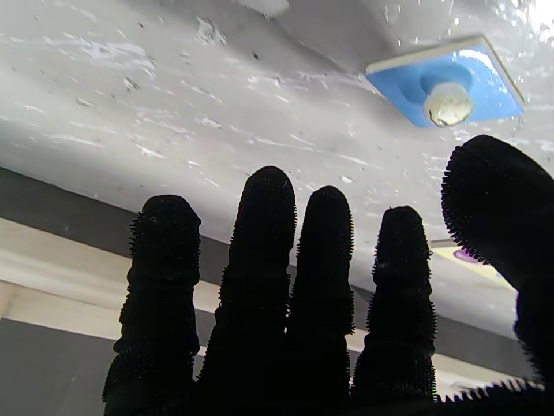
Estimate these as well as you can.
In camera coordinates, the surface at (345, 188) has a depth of 193 mm.
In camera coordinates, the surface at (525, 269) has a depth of 53 mm.
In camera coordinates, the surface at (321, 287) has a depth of 90 mm.
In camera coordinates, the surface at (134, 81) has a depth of 143 mm.
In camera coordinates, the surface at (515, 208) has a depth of 57 mm.
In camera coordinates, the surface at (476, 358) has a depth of 730 mm.
